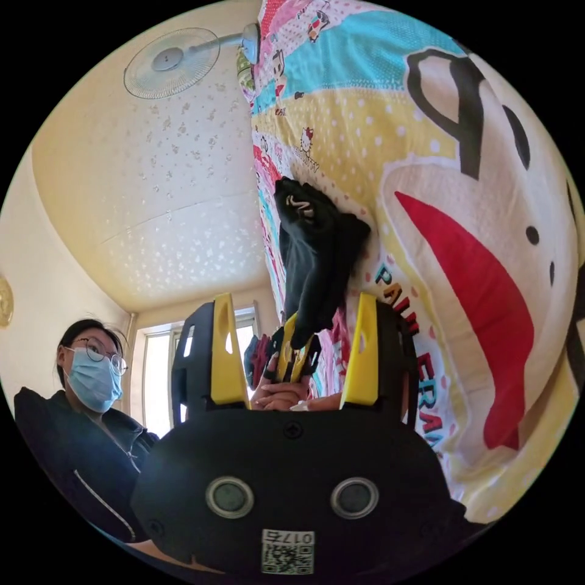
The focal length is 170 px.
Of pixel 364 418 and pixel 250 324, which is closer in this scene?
pixel 364 418

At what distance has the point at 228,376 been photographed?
6.6 cm

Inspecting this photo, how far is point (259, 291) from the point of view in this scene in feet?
6.94

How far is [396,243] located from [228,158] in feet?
4.42

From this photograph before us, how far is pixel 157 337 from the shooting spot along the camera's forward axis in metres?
2.02

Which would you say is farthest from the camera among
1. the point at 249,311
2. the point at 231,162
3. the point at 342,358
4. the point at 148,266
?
the point at 249,311

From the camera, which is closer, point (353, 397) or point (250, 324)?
point (353, 397)

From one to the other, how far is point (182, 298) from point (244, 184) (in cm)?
162.9

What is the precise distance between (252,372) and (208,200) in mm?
1279

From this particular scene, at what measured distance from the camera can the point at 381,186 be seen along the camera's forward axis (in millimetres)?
91

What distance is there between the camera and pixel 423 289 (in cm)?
8.2

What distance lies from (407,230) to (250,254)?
1750 mm

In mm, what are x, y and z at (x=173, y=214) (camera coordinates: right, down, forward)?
(-979, -689, 1107)

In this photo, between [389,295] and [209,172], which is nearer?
[389,295]

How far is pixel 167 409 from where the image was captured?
1495 mm

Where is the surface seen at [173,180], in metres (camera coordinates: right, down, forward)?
(-0.878, -0.860, 0.892)

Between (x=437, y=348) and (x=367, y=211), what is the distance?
110mm

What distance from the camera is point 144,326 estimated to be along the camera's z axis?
1844mm

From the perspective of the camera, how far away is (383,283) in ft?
0.39

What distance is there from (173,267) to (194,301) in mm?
615

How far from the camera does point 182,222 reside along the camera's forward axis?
1.20 meters

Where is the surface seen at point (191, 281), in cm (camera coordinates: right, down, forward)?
(-118.2, -19.6, 177.6)

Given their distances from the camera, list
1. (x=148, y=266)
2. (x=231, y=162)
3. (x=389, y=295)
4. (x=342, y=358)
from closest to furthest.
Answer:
(x=389, y=295) → (x=342, y=358) → (x=231, y=162) → (x=148, y=266)
